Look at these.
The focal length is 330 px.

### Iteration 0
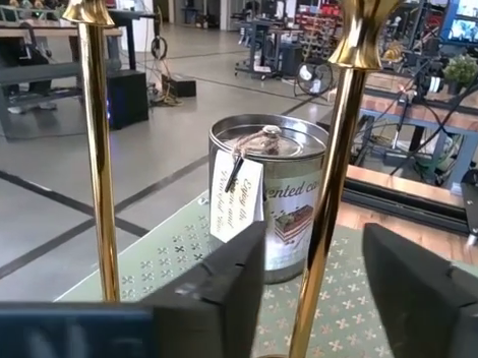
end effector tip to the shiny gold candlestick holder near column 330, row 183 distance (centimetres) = 3.2

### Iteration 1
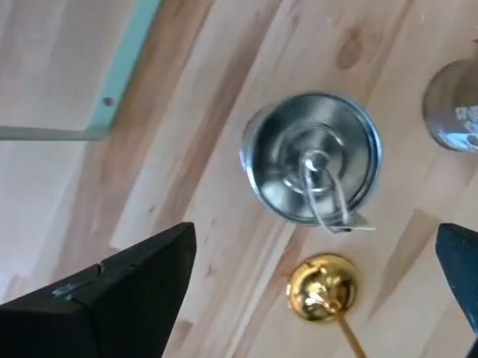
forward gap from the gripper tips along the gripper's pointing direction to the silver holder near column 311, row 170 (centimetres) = 7.9

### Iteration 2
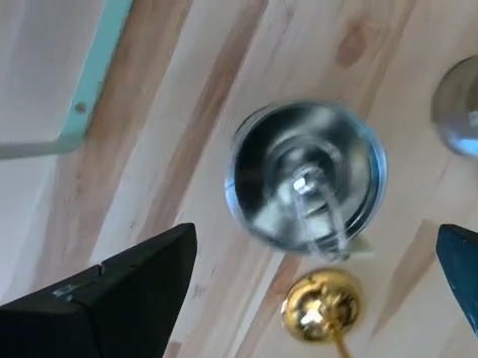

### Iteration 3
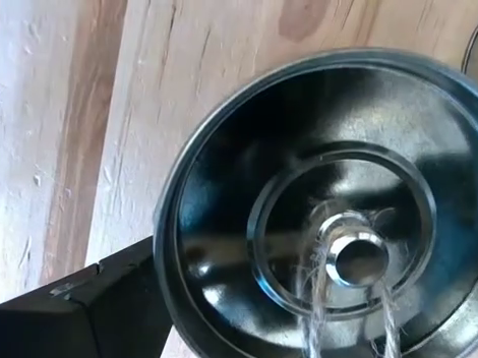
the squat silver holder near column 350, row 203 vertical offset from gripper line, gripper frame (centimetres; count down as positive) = -2.4

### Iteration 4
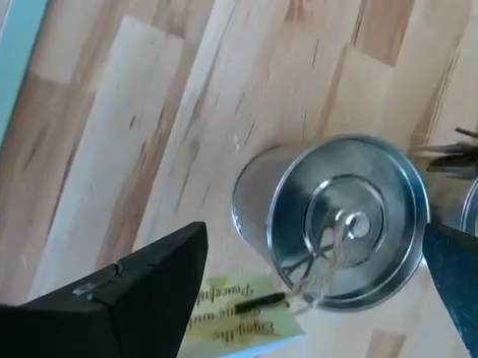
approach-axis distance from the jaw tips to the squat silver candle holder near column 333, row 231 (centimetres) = 2.9
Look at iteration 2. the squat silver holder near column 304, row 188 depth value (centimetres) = 15.9
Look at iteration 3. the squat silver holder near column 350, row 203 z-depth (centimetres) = 7.9
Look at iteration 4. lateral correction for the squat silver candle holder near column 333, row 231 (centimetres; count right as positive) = +1.0
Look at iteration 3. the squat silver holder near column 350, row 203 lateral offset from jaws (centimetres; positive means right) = +0.5
